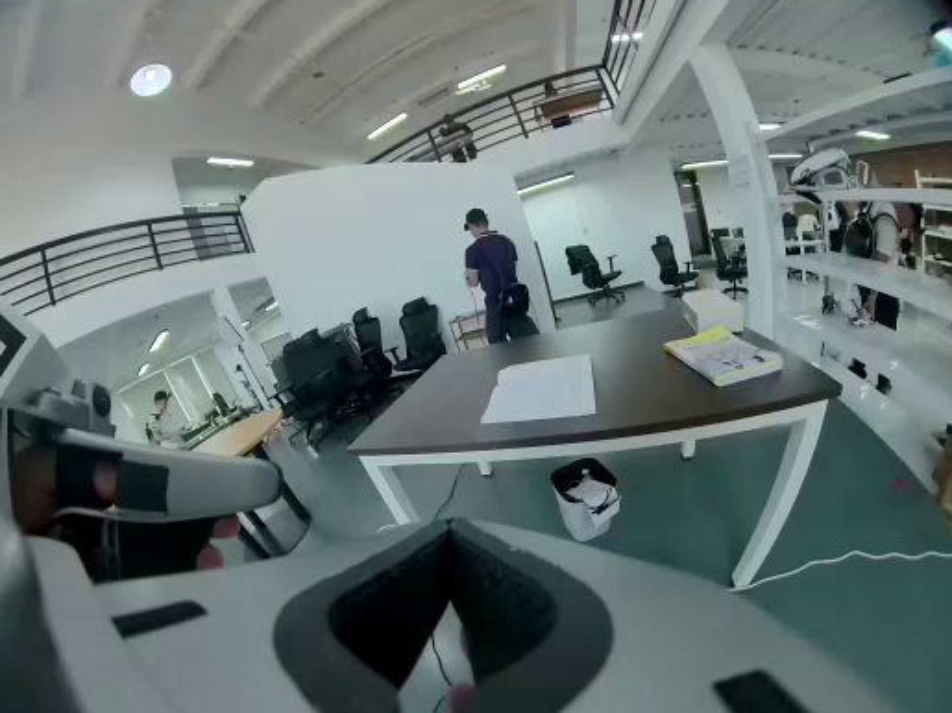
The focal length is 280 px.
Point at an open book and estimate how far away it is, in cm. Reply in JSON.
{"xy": [538, 388], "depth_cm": 72.3}
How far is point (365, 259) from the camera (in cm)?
341.9
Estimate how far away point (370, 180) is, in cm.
299.9
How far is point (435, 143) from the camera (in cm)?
379.9
